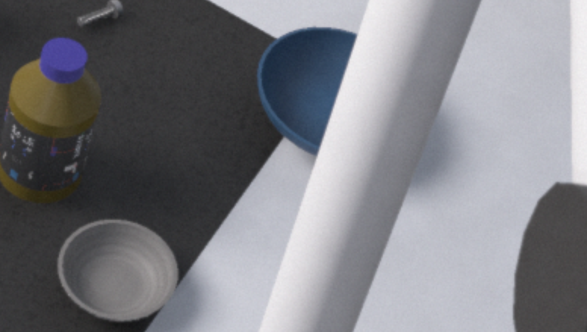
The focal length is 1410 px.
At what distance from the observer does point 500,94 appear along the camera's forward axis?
4.114ft

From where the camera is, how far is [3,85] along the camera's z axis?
111.3cm

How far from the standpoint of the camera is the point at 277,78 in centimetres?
117.4

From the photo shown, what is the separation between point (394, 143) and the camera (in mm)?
624

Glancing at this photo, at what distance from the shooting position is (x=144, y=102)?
1139mm

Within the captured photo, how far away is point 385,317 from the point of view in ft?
3.517

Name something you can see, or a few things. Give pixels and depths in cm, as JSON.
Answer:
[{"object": "bolt", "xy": [109, 11], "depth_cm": 117.6}]

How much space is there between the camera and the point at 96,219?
1.059 metres

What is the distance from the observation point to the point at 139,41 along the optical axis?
117.8 cm
